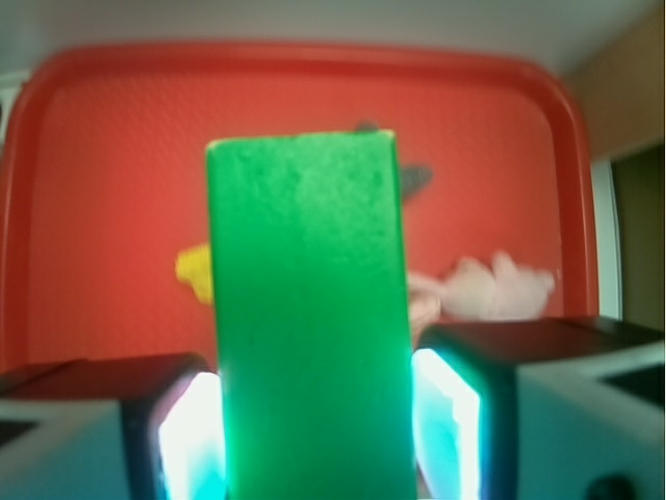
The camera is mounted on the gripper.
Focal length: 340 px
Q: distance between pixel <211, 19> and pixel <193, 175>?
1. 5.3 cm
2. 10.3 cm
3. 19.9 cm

2.

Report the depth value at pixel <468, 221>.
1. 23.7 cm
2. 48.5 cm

1.

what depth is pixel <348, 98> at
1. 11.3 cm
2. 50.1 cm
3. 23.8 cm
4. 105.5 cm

3.

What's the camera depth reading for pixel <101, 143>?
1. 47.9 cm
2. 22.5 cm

2.

